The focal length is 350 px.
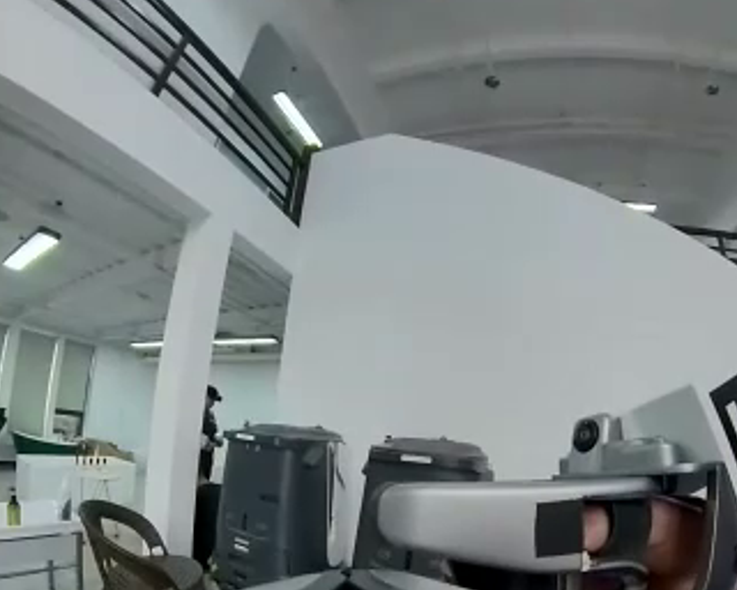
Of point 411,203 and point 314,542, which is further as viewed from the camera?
point 411,203

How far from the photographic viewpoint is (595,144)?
16.705 feet

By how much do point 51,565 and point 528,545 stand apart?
1938 mm

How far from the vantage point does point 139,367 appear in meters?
4.923

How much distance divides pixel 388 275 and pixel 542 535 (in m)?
2.474

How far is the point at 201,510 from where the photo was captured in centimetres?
175.4

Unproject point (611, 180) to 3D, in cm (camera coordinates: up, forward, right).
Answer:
(220.2, 567.0, 416.6)

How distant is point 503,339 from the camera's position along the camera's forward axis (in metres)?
2.094

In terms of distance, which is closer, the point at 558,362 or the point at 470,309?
the point at 558,362

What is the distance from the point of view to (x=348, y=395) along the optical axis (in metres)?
2.268

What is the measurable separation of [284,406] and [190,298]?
3.421 ft

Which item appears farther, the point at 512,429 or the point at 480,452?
the point at 512,429

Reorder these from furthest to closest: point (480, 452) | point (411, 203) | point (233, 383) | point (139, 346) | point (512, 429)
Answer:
point (233, 383) > point (139, 346) > point (411, 203) > point (512, 429) > point (480, 452)

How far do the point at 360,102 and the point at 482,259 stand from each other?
3328mm

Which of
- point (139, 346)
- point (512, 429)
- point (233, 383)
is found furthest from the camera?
point (233, 383)

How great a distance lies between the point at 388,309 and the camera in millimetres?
2439

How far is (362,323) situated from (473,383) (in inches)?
34.15

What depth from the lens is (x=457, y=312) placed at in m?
2.264

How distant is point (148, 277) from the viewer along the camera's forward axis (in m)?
3.315

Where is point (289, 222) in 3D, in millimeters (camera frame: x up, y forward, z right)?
(600, 2859, -629)

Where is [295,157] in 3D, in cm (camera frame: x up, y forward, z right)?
(131.9, 334.2, -66.0)

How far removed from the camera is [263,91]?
4.420m

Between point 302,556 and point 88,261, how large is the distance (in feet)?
11.292
